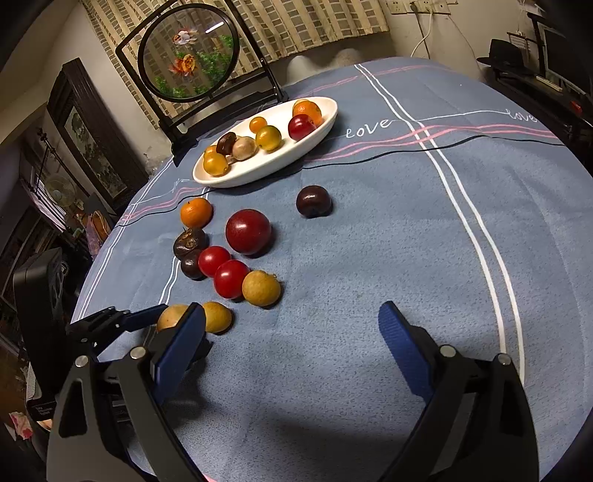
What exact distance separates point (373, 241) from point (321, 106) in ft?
0.918

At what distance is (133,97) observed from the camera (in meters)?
1.012

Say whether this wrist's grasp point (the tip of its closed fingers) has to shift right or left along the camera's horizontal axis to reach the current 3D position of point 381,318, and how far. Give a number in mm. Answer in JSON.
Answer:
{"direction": "right", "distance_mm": 45}

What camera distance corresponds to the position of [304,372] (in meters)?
0.125

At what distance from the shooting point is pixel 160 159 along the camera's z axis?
1.412 metres

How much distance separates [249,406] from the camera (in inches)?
4.69

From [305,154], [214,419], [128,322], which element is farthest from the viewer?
[305,154]

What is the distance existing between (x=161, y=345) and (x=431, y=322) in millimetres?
138

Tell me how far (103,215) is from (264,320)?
6.893ft

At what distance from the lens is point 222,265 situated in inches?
7.03

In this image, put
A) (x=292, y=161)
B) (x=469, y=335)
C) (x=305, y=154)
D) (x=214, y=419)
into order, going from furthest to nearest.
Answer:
(x=305, y=154)
(x=292, y=161)
(x=214, y=419)
(x=469, y=335)

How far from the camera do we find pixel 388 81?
1.112 ft

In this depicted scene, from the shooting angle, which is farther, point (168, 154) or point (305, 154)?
point (168, 154)

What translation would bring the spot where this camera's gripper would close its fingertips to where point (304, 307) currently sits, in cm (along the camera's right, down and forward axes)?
(0.7, 0.8, 2.5)

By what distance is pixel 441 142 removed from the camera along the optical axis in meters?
0.188

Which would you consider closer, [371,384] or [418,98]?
[371,384]

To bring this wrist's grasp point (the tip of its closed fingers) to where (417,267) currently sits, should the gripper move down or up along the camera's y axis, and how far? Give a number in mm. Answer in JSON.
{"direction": "up", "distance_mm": 19}

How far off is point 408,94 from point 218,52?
0.454m

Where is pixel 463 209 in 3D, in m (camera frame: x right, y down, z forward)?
(0.135, -0.026, 0.142)

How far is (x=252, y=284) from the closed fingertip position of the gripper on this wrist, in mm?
43

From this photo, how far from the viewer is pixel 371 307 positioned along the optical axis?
0.134m

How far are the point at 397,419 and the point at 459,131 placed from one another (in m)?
0.272

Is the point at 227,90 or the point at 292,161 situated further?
the point at 227,90

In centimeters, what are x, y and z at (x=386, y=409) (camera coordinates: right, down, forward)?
(5.0, 9.1, 9.1)

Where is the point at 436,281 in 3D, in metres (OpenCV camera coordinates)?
(0.090, 0.025, 0.123)

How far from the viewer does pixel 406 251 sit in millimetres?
147

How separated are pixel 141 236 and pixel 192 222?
17.8 centimetres
